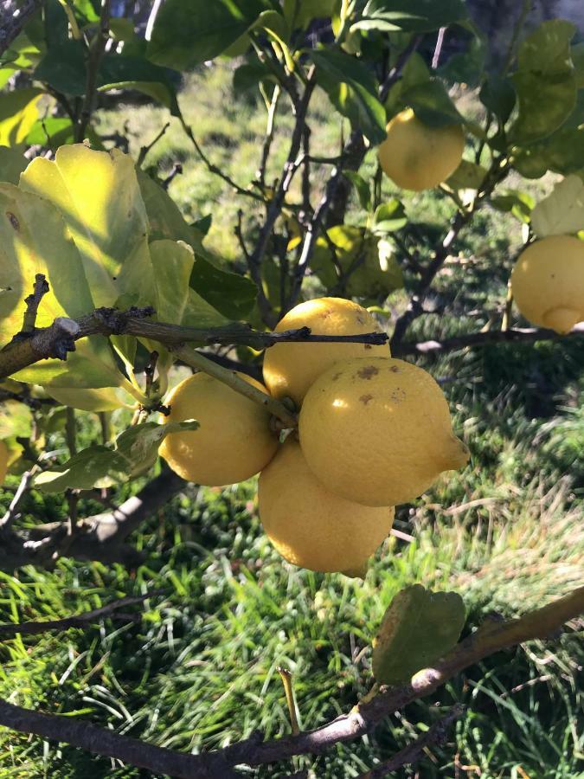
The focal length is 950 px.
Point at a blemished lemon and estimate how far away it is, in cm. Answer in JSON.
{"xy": [377, 432], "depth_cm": 44.7}
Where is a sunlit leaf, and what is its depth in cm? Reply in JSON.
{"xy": [111, 460], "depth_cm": 45.7}
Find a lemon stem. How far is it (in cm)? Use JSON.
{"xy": [236, 383], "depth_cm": 47.3}
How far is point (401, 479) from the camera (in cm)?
45.4
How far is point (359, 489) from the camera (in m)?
0.457
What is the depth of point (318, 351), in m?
0.507
